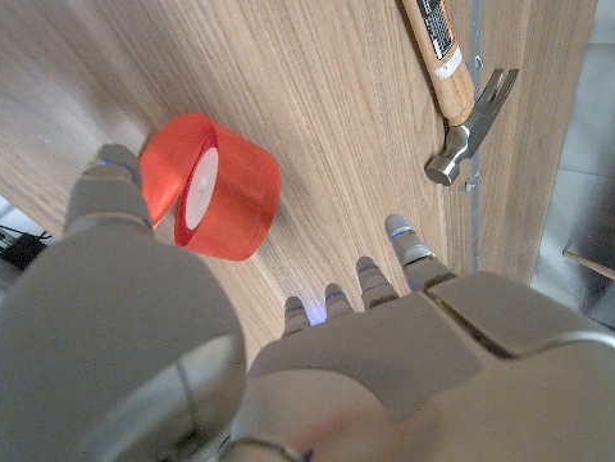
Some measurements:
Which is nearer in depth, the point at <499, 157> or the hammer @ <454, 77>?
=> Closer: the hammer @ <454, 77>
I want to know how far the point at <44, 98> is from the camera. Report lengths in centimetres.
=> That's 16.8 centimetres.
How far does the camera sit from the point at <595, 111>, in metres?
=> It's about 0.532 metres away.
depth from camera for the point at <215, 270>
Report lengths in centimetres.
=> 27.9 centimetres.
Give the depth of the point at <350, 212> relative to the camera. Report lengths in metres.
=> Close to 0.347 metres.
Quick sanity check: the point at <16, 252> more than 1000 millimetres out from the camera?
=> nope
